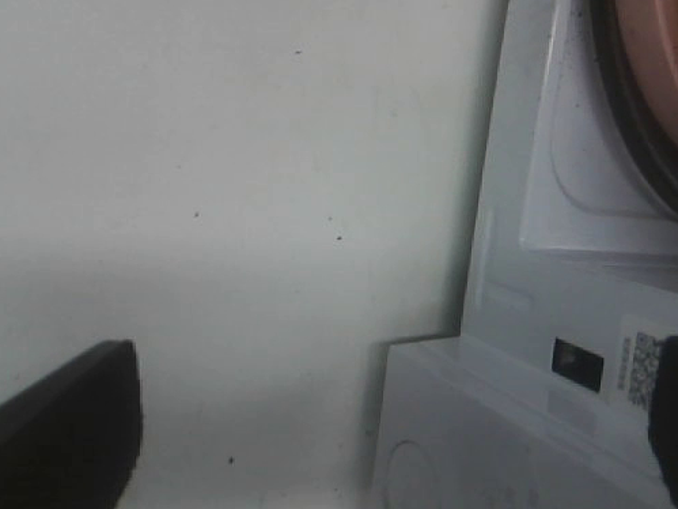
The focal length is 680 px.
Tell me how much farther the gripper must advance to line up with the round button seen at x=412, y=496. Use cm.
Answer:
Around 9.7 centimetres forward.
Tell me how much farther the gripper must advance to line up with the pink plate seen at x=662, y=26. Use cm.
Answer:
Around 14.9 centimetres forward.
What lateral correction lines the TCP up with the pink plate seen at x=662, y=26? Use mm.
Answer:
Maybe 98 millimetres right.
